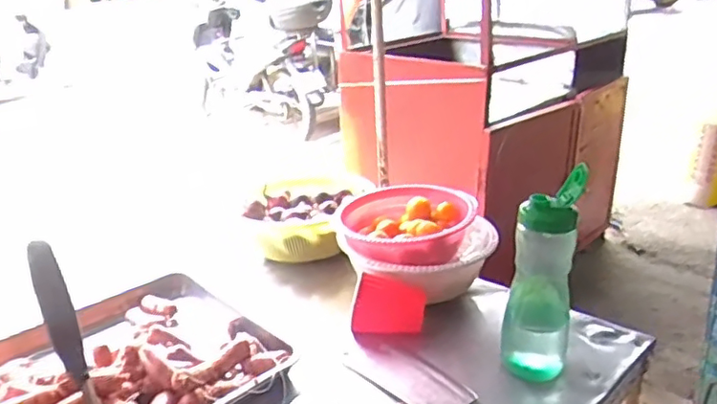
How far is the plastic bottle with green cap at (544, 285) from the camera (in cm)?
78.1
